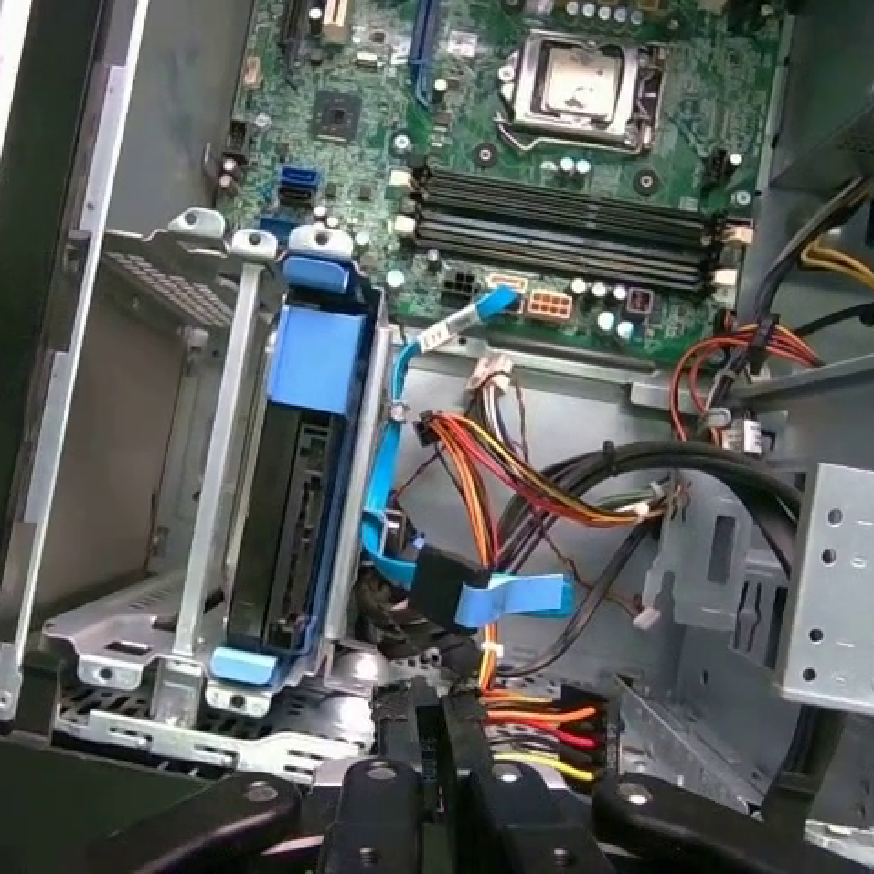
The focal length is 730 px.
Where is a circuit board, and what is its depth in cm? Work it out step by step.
Position in the image: (392, 92)
Edge pixels: (234, 113), (753, 185)
Span in the image = √((753 − 234)² + (185 − 113)²) = 524 px
True span ≈ 24.9 cm
Depth = focal length × true span / span in the image = 730 × 24.9 / 524 = 34.7 cm
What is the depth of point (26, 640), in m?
0.19
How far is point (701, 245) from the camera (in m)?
0.33
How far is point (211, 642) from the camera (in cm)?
20.6
